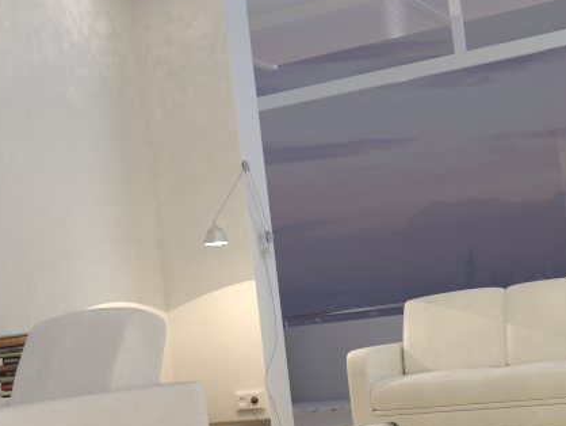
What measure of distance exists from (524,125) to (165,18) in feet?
27.2

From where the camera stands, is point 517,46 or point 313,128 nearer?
point 517,46

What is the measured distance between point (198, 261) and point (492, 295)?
79.0 inches

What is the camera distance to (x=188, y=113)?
27.2ft

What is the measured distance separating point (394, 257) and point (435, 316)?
7526mm

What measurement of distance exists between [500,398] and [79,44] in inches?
137

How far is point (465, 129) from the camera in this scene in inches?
611

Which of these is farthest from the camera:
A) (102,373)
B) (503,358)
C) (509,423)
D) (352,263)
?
(352,263)

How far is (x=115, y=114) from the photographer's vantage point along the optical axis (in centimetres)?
810

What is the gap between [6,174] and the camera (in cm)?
691

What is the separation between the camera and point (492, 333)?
290 inches

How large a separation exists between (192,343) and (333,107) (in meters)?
7.35

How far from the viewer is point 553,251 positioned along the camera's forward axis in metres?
15.6

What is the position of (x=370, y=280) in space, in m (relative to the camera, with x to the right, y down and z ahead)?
(1.07, 0.83, 14.95)

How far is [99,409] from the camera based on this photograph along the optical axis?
3581 mm

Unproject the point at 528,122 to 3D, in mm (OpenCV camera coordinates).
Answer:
(3119, -1142, 15748)

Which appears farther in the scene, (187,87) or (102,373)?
(187,87)

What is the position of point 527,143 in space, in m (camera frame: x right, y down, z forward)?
(3.10, -0.88, 15.70)

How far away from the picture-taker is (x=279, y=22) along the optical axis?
10.9 m

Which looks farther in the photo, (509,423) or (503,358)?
(503,358)

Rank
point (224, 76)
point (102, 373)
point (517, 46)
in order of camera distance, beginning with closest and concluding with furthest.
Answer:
point (102, 373) < point (224, 76) < point (517, 46)

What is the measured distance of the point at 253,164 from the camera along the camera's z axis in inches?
326

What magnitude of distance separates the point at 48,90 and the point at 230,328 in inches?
79.6
